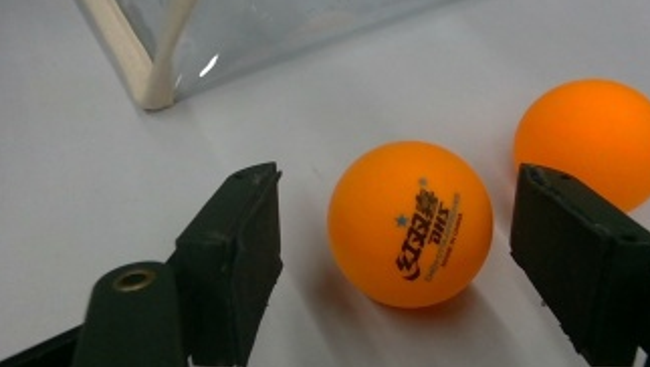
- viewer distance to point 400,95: 15.5 cm
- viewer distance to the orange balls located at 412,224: 8.8 cm
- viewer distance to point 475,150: 14.1 cm
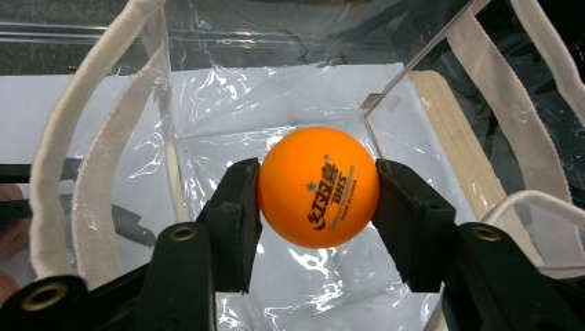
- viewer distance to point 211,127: 32.3 cm
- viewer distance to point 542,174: 19.7 cm
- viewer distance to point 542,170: 19.7 cm
